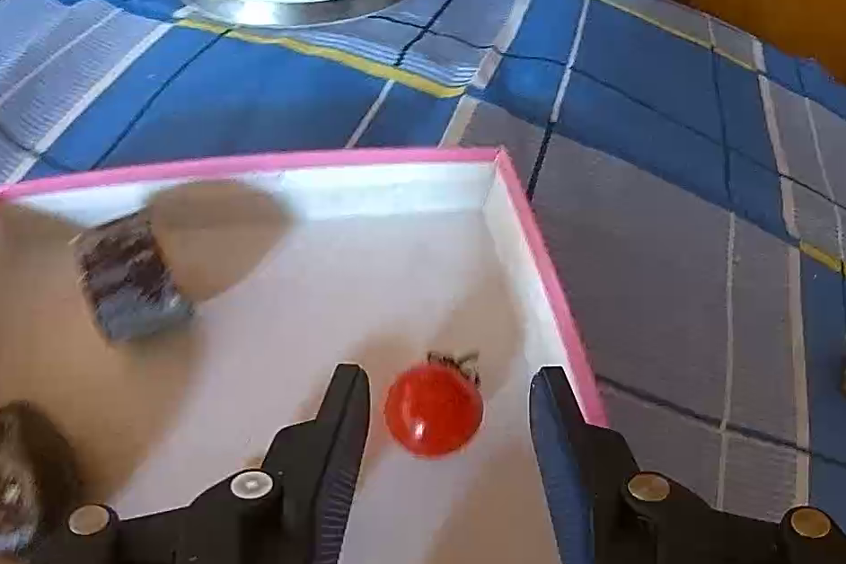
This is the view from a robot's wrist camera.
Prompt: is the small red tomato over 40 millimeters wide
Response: no

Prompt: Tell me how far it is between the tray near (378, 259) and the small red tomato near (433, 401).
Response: Estimated: 61 millimeters.

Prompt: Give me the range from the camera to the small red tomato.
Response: Roughly 135 millimeters from the viewpoint.

